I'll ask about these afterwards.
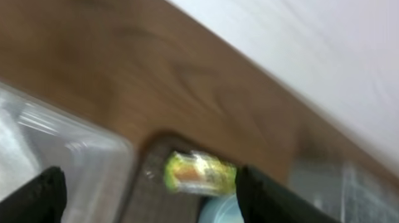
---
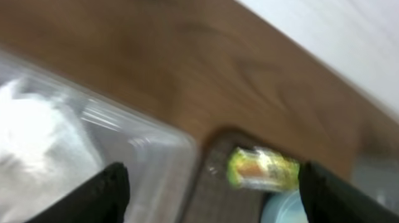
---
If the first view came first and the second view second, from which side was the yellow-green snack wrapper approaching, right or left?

Left

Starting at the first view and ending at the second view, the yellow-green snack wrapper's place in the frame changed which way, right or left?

Right

